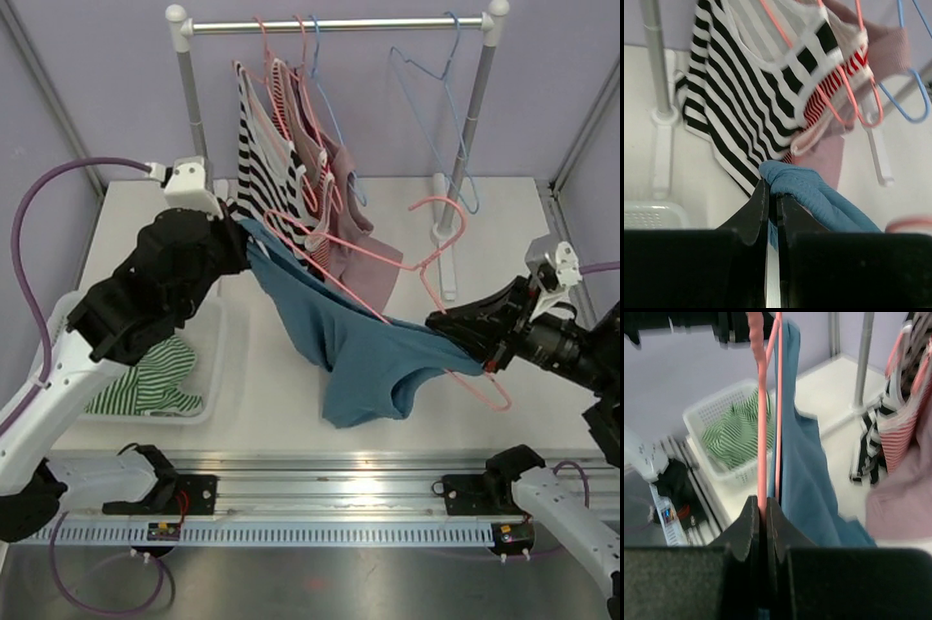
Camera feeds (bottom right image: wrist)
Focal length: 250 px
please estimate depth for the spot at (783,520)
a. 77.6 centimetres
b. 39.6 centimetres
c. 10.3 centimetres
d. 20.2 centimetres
c
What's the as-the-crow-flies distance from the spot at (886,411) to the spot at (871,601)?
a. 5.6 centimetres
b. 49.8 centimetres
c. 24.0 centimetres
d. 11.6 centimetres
b
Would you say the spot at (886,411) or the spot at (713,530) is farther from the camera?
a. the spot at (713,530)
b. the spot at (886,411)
a
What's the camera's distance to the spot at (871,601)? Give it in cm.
2.9 centimetres.
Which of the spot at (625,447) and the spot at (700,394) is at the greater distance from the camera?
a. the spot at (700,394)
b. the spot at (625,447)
a
